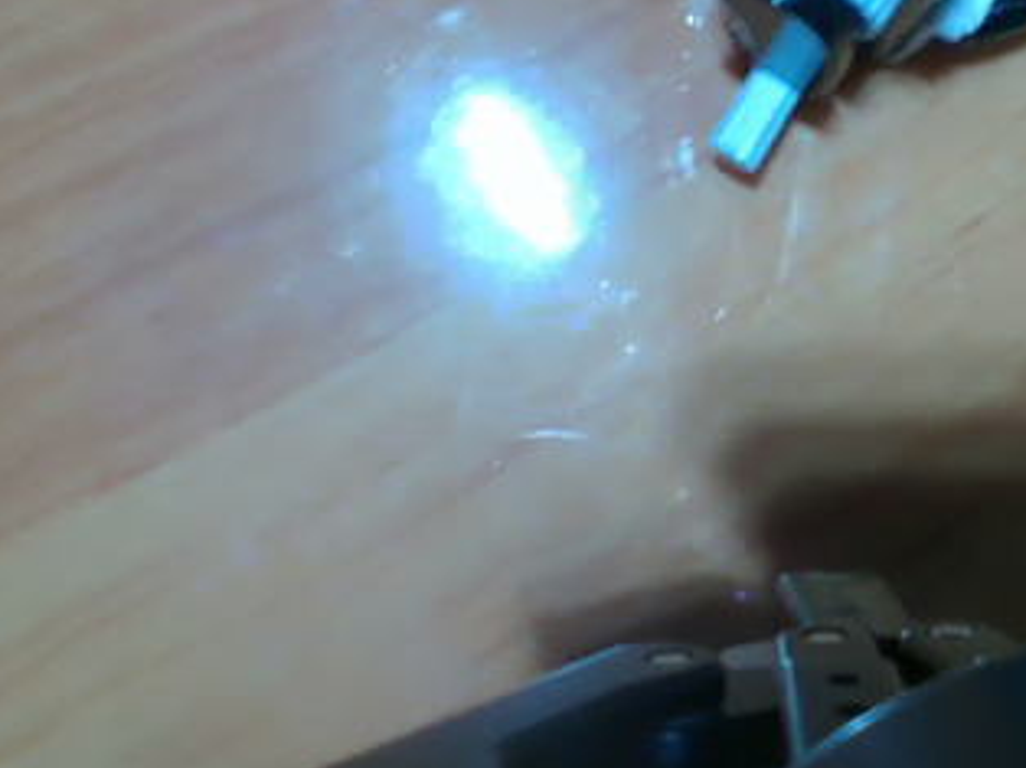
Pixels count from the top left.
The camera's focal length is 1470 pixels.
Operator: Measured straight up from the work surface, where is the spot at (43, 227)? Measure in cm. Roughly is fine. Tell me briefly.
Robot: It's 0 centimeters up.
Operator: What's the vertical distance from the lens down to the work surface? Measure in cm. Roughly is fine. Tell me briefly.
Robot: The camera is at 30 centimeters.
